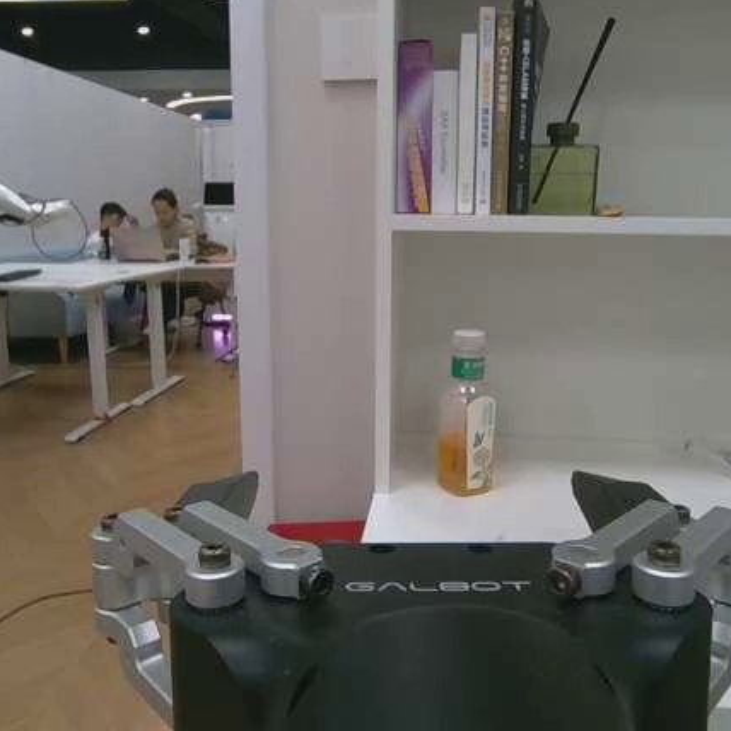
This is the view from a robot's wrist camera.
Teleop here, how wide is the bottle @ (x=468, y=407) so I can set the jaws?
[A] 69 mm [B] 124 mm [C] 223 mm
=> A
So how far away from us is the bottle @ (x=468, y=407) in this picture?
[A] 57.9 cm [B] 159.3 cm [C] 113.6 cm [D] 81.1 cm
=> D
